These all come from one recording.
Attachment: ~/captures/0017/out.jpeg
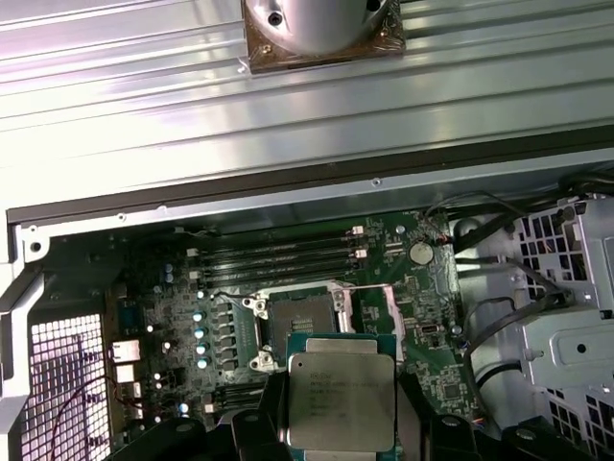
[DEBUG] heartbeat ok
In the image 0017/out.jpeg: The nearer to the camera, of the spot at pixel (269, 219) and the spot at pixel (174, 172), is the spot at pixel (269, 219).
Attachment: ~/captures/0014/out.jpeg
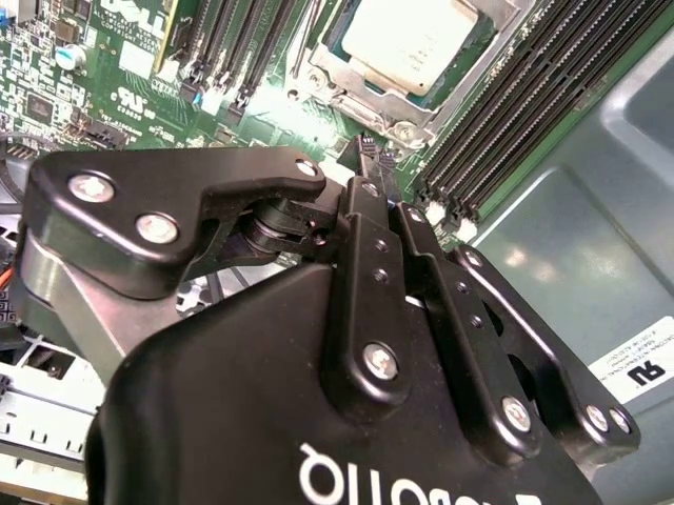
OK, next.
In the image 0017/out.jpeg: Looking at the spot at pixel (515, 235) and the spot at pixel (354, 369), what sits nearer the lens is the spot at pixel (354, 369).
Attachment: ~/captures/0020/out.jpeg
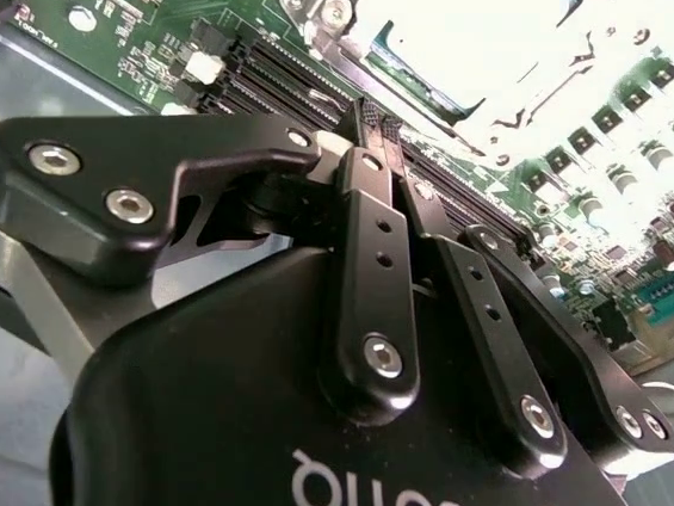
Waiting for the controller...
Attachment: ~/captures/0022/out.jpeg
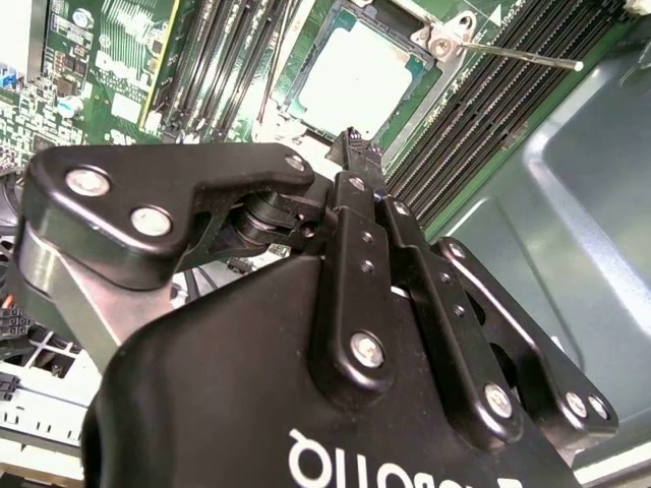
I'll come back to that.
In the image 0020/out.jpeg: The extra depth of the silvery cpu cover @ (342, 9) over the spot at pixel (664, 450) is 4.8 centimeters.
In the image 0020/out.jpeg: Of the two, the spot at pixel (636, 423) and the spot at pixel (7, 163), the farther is the spot at pixel (636, 423).
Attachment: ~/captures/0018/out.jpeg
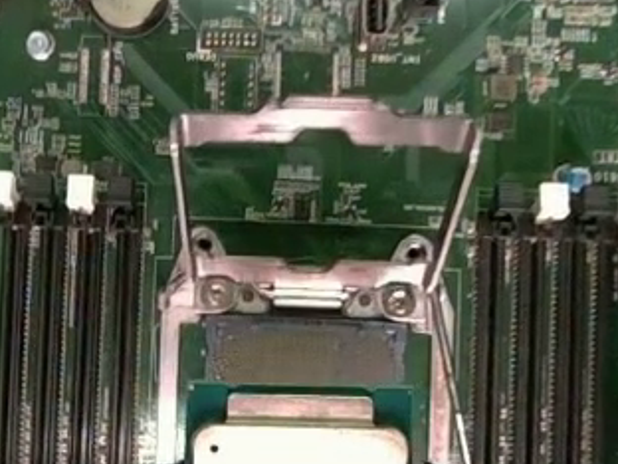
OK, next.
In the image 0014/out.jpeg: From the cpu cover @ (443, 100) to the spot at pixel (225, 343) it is 15.8 centimeters.
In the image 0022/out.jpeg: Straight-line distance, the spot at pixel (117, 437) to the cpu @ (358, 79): 17.0 centimeters.
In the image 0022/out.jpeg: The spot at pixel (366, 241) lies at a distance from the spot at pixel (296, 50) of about 12.2 centimeters.
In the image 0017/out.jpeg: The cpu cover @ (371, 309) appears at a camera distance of 33.9 centimeters.
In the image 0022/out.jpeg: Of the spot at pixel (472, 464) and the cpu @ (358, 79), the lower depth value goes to the spot at pixel (472, 464).
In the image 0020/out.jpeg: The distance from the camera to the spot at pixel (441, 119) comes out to 16.4 centimeters.
